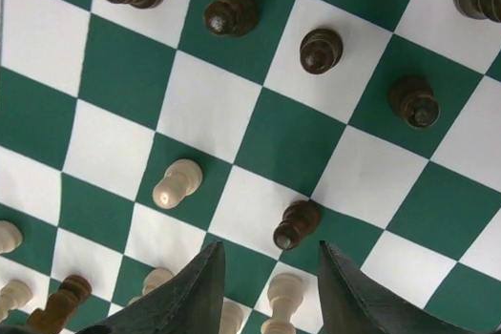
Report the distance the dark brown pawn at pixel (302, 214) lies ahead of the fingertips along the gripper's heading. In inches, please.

Still 1.0 in.

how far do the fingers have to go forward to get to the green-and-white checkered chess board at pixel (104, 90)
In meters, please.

Around 0.068 m forward.

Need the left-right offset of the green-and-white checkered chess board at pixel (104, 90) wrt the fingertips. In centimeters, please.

7.1 cm to the left.

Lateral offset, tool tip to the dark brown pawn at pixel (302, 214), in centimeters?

Roughly 1.3 cm to the right.

